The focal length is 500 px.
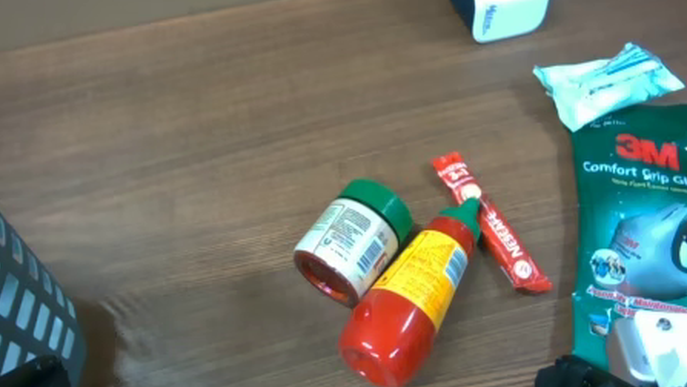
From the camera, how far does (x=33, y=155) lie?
507 millimetres

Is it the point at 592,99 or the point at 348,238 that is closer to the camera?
the point at 348,238

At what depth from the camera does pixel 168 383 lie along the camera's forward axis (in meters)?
0.379

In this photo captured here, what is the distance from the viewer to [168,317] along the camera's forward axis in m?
0.409

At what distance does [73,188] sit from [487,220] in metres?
0.401

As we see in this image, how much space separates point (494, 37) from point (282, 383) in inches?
17.43

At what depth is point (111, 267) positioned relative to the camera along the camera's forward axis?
1.424ft

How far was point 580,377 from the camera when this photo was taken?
88 mm

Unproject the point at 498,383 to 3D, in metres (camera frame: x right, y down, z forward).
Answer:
(0.117, 0.144, 0.380)

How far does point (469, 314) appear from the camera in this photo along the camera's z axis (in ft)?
1.345

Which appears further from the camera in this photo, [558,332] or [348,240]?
[558,332]

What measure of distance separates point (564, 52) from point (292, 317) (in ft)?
1.395

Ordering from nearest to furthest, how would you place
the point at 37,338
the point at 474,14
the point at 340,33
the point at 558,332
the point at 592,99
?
1. the point at 37,338
2. the point at 558,332
3. the point at 592,99
4. the point at 474,14
5. the point at 340,33

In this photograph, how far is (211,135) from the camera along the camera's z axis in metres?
0.519

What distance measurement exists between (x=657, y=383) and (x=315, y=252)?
8.54 inches

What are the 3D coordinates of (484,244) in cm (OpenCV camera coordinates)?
(12.3, 4.5, 44.4)

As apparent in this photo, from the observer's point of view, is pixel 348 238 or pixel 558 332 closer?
pixel 348 238

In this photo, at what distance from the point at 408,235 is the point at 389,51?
0.243m

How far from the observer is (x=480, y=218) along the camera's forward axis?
44.7cm

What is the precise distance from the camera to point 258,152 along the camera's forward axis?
0.505m

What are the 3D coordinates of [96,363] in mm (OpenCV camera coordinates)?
(-201, 138, 387)

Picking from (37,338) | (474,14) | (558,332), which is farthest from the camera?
(474,14)

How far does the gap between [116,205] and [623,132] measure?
49.4cm
